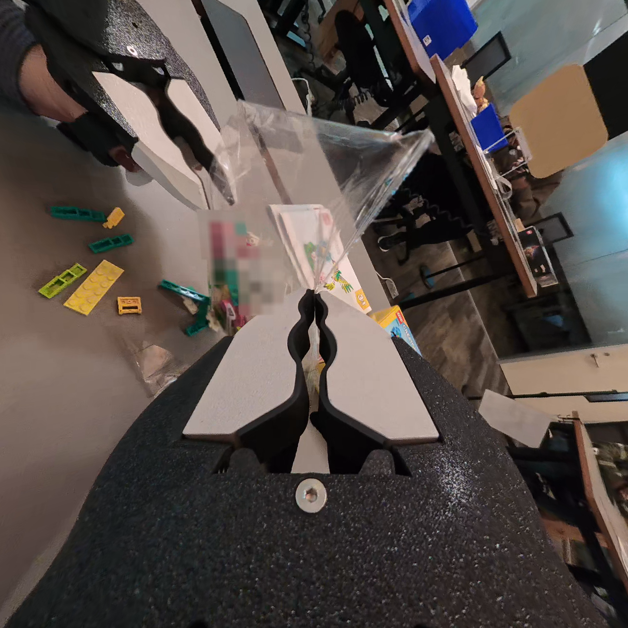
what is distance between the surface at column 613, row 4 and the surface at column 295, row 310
4.05 meters
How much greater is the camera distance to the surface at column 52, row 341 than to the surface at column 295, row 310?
0.08 meters
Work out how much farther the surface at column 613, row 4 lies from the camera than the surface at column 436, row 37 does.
0.68 meters
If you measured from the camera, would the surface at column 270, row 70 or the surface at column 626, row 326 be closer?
The surface at column 270, row 70
